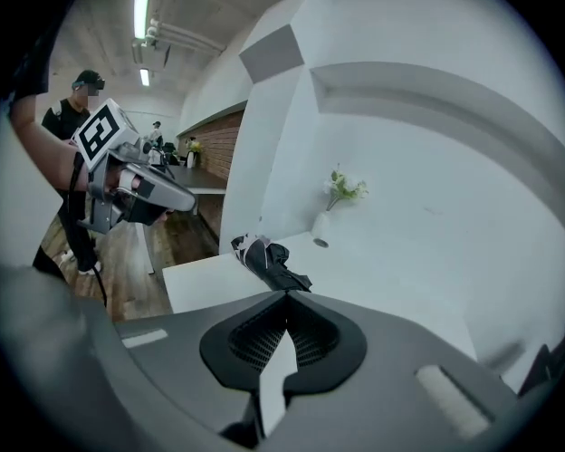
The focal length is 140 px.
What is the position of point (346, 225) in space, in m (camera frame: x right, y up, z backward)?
(0.264, 0.004, -0.533)

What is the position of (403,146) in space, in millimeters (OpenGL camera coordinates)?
(426, 283, -342)

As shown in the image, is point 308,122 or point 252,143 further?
point 252,143

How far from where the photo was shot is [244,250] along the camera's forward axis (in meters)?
0.298

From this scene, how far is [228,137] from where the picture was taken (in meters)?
1.165

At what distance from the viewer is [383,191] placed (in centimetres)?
42.0

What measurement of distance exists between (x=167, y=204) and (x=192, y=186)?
0.935 metres

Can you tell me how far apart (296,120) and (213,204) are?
52.27 inches

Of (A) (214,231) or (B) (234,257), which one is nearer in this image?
(B) (234,257)

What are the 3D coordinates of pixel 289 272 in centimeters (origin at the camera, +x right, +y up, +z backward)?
(1.3, -9.2, -26.5)

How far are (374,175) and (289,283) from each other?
0.482 m

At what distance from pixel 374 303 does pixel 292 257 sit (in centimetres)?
25.9

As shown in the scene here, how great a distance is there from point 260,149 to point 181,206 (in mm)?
534

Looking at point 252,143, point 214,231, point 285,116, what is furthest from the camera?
point 214,231

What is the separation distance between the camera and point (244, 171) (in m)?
0.682

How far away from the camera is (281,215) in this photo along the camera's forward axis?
2.399 feet

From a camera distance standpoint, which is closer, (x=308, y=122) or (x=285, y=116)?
(x=285, y=116)

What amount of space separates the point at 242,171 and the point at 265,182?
8.46 inches

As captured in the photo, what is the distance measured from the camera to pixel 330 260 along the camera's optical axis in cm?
43.4

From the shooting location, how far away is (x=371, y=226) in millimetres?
463

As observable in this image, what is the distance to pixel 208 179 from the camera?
1159 millimetres

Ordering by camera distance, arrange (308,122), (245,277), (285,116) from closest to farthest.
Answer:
(245,277) < (285,116) < (308,122)

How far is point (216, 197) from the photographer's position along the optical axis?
1.403 meters
